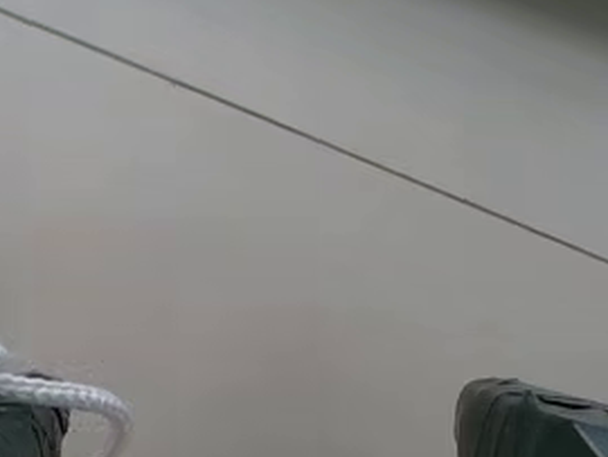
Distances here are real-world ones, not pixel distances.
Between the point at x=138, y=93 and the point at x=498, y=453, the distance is 12.0 cm.
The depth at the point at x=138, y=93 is 19.0 cm.
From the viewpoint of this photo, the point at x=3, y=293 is 13.7 cm away.
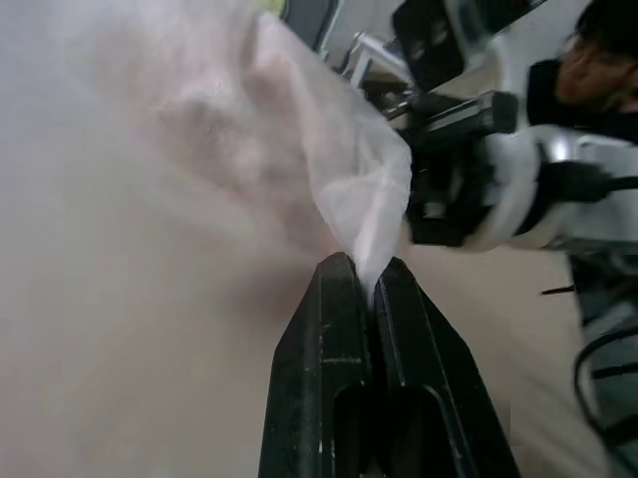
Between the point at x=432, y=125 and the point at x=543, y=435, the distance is 23.6 cm.
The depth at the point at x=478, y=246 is 18.5 cm.
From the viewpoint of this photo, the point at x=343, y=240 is 9.2 cm away.
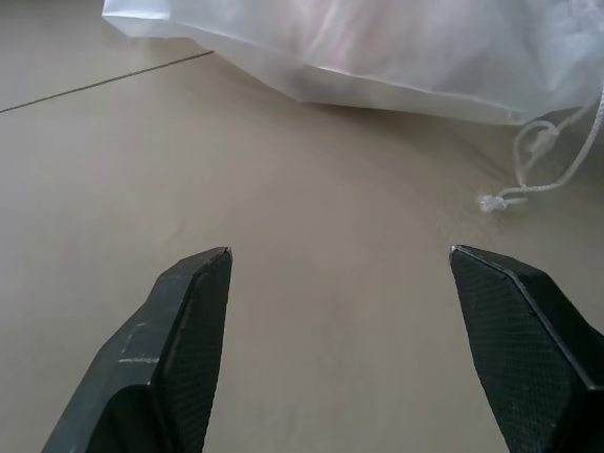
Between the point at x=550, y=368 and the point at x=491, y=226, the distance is 16.9 cm.
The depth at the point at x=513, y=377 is 7.1 cm.
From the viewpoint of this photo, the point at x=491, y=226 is 21.8 cm away.
